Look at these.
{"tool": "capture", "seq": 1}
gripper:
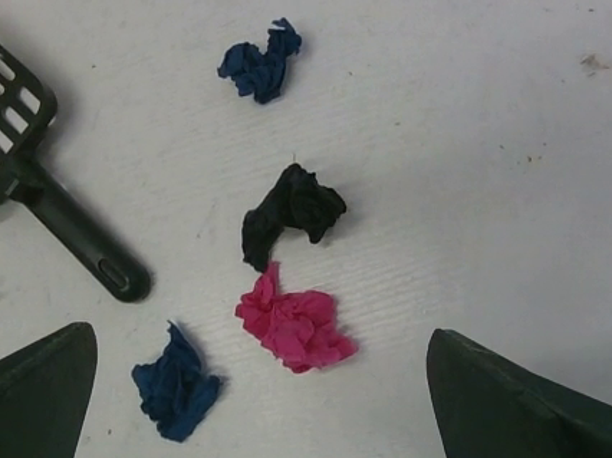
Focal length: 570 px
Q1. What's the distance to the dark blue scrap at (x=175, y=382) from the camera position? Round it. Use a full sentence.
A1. Measured from the camera, the dark blue scrap at (x=175, y=382) is 28 centimetres away.

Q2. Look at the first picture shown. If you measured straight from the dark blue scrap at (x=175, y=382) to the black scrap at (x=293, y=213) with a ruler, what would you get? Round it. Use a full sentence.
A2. The Euclidean distance from the dark blue scrap at (x=175, y=382) to the black scrap at (x=293, y=213) measures 10 centimetres.

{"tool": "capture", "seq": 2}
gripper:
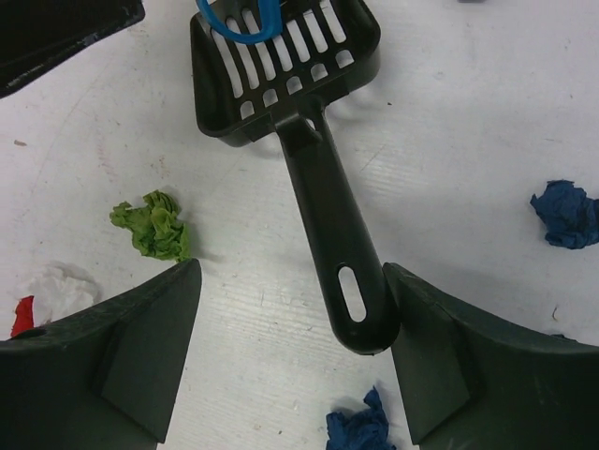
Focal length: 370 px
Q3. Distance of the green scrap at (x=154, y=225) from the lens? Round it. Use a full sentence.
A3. The green scrap at (x=154, y=225) appears at a camera distance of 23 centimetres.

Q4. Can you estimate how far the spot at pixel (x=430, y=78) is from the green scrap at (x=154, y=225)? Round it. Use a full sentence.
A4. The estimated distance from the spot at pixel (x=430, y=78) to the green scrap at (x=154, y=225) is 18 centimetres.

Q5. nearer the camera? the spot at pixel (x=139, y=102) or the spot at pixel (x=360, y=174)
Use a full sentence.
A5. Comparing the spot at pixel (x=139, y=102) with the spot at pixel (x=360, y=174), the nearer to the camera is the spot at pixel (x=360, y=174).

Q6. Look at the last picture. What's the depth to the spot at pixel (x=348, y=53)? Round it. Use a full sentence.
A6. In camera coordinates, the spot at pixel (x=348, y=53) has a depth of 21 centimetres.

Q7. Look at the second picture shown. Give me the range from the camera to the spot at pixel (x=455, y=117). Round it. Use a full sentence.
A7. The distance from the camera to the spot at pixel (x=455, y=117) is 21 centimetres.

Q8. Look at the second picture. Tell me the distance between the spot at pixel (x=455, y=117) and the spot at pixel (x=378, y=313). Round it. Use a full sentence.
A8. The spot at pixel (x=378, y=313) lies at a distance from the spot at pixel (x=455, y=117) of about 14 centimetres.

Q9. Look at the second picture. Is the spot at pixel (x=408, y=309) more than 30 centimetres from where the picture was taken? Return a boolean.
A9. False

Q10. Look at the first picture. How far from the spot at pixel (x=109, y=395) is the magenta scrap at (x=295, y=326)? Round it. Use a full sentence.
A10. Measured in 3D, the distance from the magenta scrap at (x=295, y=326) to the spot at pixel (x=109, y=395) is 12 centimetres.

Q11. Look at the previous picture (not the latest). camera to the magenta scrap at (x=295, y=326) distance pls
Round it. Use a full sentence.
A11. The magenta scrap at (x=295, y=326) lies at roughly 26 centimetres from the camera.

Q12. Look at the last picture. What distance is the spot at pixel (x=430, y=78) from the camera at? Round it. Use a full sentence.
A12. The spot at pixel (x=430, y=78) has a depth from the camera of 21 centimetres.

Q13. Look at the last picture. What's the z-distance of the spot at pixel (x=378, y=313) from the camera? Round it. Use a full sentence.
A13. The depth of the spot at pixel (x=378, y=313) is 12 centimetres.

